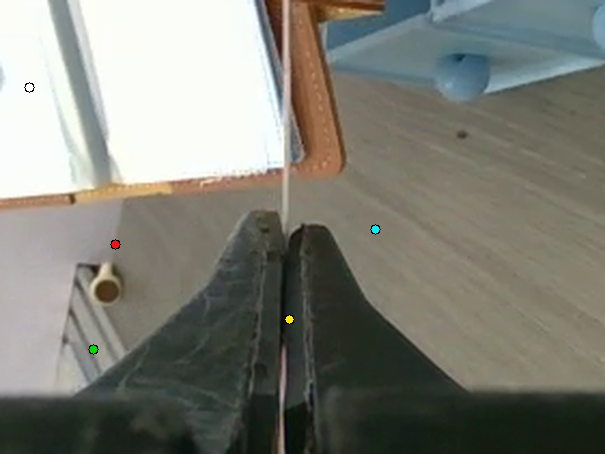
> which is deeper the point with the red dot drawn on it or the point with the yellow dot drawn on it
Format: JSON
{"value": "point with the red dot drawn on it"}
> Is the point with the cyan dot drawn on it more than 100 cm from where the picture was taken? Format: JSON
{"value": false}
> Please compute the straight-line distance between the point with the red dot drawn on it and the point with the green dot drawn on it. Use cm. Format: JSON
{"value_cm": 9.3}
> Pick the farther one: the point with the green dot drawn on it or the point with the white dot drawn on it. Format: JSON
{"value": "point with the green dot drawn on it"}
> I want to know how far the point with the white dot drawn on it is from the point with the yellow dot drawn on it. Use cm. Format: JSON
{"value_cm": 21.2}
